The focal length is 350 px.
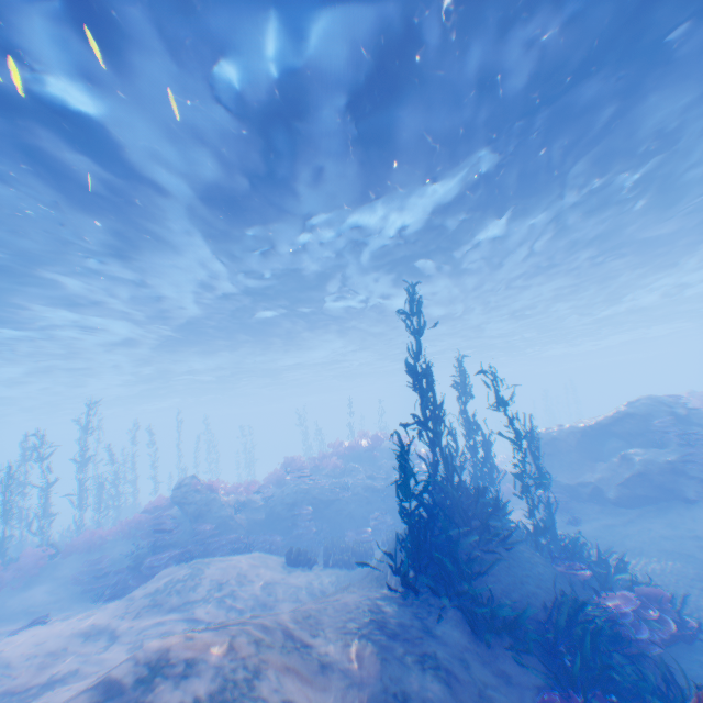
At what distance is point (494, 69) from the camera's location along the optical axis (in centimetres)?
831

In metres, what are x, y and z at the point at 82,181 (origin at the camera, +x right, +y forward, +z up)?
(-7.68, 10.05, 4.85)

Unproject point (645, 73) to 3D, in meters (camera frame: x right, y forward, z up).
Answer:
(7.45, 8.91, 7.06)

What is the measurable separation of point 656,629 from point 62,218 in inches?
751

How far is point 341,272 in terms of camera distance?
17.9 m

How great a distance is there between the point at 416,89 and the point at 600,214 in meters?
11.7

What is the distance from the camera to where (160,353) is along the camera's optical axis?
91.9ft

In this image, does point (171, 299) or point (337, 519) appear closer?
point (337, 519)

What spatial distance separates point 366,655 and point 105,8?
11.4 metres

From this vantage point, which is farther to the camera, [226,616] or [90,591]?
[90,591]

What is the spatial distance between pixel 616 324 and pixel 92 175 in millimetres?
47953

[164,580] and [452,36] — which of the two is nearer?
[452,36]

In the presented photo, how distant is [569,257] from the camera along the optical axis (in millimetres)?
19688

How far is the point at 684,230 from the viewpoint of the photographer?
18109mm

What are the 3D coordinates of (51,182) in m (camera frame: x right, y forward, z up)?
(-8.50, 9.95, 4.77)

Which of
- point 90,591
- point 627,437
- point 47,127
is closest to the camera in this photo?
point 47,127

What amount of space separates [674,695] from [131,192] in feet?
55.0

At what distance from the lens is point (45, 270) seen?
46.9 feet

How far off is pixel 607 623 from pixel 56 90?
1554 cm

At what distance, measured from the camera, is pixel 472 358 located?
50.9 metres

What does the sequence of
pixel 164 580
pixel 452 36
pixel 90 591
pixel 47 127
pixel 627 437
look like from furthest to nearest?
1. pixel 627 437
2. pixel 90 591
3. pixel 164 580
4. pixel 47 127
5. pixel 452 36

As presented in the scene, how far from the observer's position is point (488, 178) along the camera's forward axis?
39.9ft

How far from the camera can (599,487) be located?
13.9 metres
